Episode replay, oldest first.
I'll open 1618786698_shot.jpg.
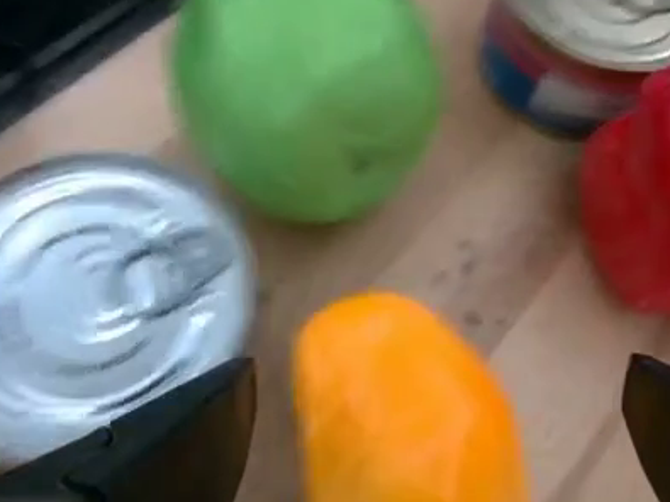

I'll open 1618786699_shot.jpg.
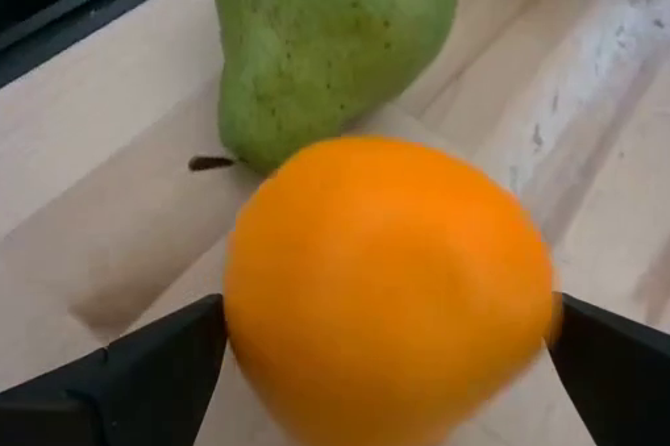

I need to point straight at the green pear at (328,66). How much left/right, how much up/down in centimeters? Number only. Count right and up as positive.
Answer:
-1.5, 5.9
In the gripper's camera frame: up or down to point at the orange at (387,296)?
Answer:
up
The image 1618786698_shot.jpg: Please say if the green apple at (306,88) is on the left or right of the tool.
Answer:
left
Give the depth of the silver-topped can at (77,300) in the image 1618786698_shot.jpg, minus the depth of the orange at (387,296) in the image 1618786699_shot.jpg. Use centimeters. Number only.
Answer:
5.5
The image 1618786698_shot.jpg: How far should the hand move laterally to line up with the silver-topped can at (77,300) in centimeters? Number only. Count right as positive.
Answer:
-8.4
